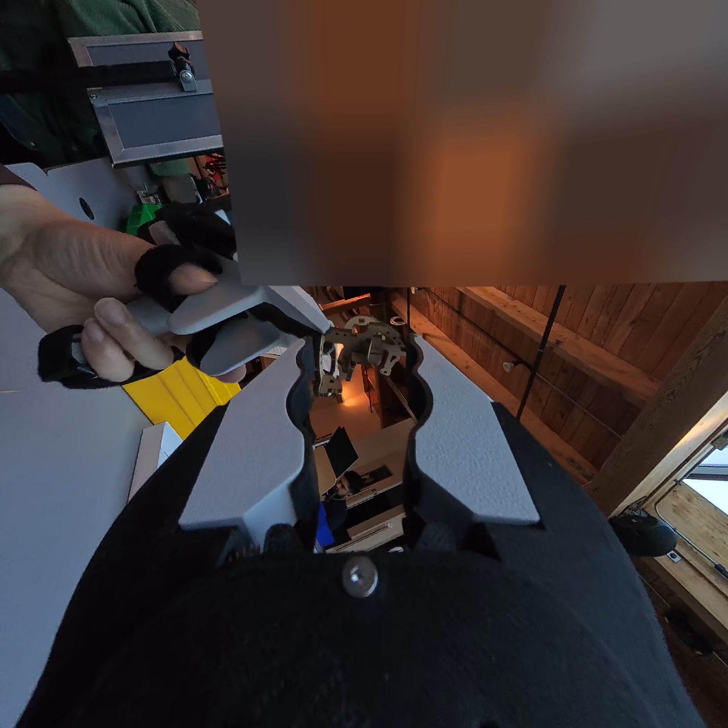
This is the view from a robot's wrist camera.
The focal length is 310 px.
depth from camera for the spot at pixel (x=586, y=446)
3.05 m
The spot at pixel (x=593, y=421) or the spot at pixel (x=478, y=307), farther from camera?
The spot at pixel (x=478, y=307)
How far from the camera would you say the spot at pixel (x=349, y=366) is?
0.15 m
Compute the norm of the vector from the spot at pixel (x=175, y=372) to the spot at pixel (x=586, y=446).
3.71 m
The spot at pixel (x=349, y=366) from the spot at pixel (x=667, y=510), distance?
3.94 m
